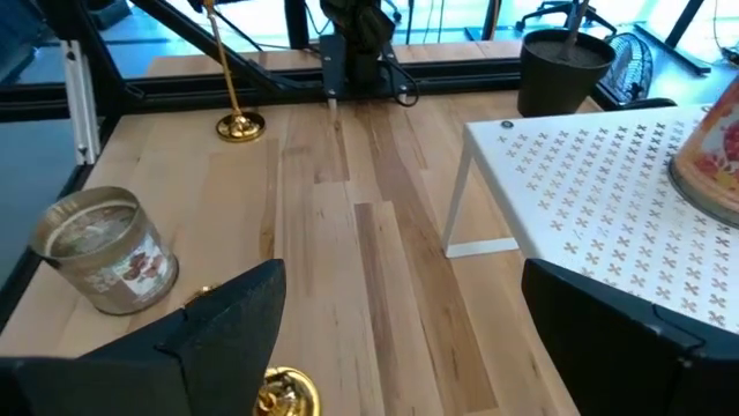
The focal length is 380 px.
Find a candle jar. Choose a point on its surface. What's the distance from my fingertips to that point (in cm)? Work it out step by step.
Where the fingertips would meet: pixel (413, 272), depth ≈ 10.9 cm
Candle jar: pixel (96, 240), depth ≈ 29.8 cm
Ahead = object depth − fingertip depth = 29.8 − 10.9 = 18.9 cm
Right of the fingertips ≈ -23.7 cm
Down from the fingertips ≈ 0.7 cm
Straight-line distance = √(ahead² + right² + down²) = √(18.9² + (-23.7)² + 0.7²) = 30.3 cm
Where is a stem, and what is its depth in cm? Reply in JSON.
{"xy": [566, 52], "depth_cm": 50.3}
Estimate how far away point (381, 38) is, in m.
0.527
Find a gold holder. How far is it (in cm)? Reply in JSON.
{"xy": [239, 127], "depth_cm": 51.2}
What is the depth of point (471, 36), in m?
2.617
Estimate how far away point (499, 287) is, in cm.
35.9
